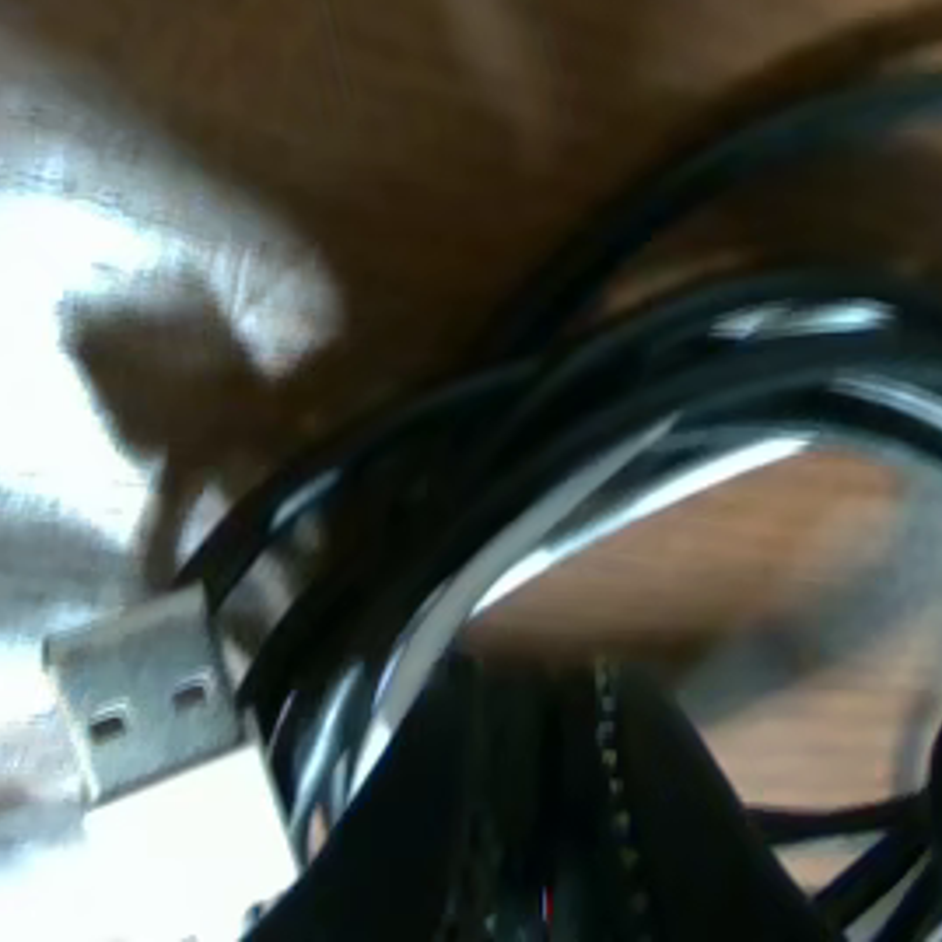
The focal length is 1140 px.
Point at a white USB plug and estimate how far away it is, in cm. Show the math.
Pixel: (152, 698)
Edges: (88, 801), (262, 749)
Apparent span = √((262 − 88)² + (801 − 749)²) = 182 px
Real span ≈ 1.3 cm
Depth = focal length × real span ÷ apparent span = 1140 × 1.3 ÷ 182 = 8.1 cm
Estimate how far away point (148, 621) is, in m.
0.088
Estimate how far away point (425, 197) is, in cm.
9.2
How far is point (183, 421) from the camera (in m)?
0.098
